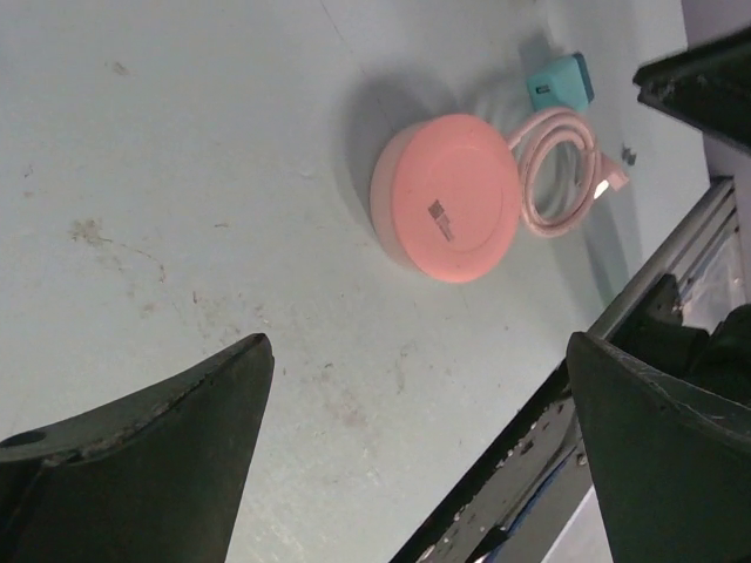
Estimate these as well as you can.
**Question:** If the round pink socket tows the teal plug behind it, which way is the pair heading in the image, left or right?
**Answer:** left

**Question:** If the round pink socket were turned to face the teal plug, would it be facing to the right or left in the photo?
**Answer:** right

